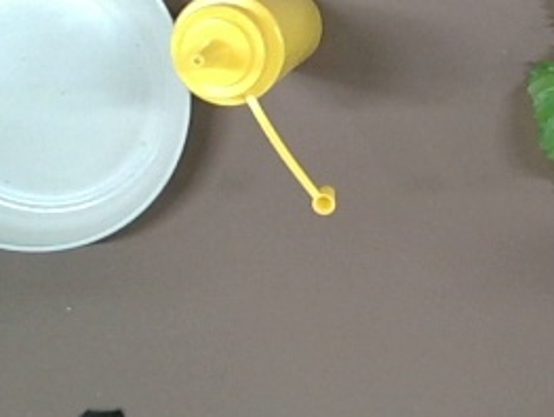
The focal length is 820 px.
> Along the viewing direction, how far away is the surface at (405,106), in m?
0.473 m
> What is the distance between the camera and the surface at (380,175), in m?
0.489 m
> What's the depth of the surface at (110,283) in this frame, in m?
0.544 m
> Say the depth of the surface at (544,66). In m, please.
0.445 m
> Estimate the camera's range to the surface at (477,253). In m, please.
0.493 m
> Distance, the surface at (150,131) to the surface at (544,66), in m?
0.232 m
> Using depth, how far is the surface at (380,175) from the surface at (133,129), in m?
0.147 m
